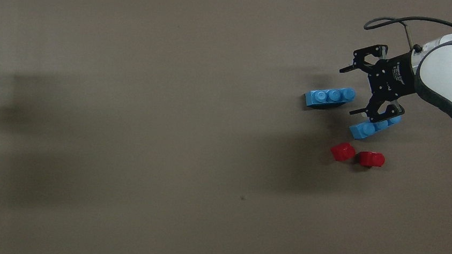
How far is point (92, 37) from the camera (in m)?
0.879
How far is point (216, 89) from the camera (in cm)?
86.1
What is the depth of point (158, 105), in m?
0.859
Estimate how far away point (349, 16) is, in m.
0.882
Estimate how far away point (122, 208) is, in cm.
83.5
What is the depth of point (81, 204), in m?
0.836
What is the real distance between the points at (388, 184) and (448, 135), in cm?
18.2
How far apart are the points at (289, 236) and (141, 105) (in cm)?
44.6
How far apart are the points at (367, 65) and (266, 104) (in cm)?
22.5
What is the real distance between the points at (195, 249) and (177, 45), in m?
0.471
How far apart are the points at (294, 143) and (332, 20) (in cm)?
31.3
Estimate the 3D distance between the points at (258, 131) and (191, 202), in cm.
22.5
